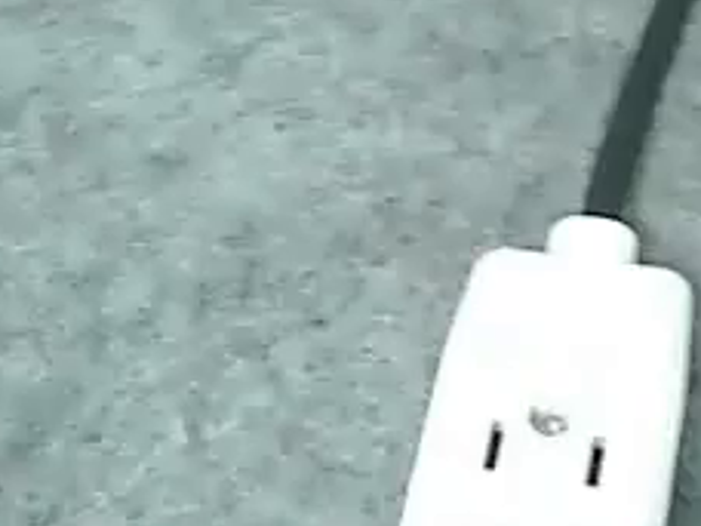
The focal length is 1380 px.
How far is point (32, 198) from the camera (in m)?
0.204
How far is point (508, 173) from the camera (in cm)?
19.7
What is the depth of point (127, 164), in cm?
20.5
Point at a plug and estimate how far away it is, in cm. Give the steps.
Position in the image: (542, 481)
Edge pixels: (428, 415), (676, 462)
Span in the image = sqrt((676 - 428)^2 + (462 - 415)^2) = 252 px
Real span ≈ 2.9 cm
Distance from the camera = focal length * real span / span in the image = 1380 * 2.9 / 252 = 15.9 cm
